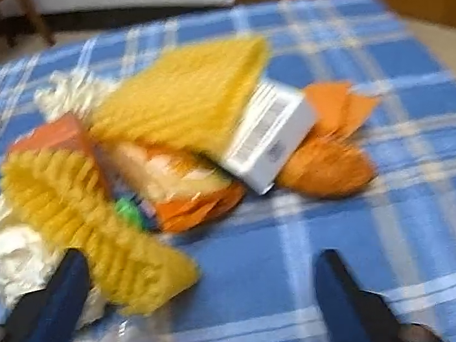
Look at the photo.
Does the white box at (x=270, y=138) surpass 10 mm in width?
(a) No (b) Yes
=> b
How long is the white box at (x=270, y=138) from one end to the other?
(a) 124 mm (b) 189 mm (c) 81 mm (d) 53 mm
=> d
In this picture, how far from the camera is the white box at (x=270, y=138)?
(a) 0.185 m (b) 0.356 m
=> a
